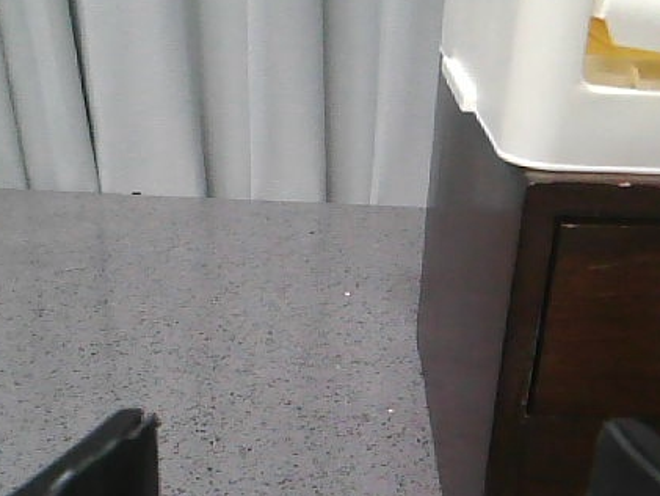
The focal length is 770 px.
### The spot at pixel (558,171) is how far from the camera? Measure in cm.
25.9 centimetres

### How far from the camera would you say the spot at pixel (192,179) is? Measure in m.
0.788 metres

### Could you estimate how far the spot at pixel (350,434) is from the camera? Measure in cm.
46.4 centimetres

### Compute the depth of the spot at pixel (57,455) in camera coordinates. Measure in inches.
17.6 inches

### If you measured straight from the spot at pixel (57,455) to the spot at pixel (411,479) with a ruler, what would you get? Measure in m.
0.198 metres

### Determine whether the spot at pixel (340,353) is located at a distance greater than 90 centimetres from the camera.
no

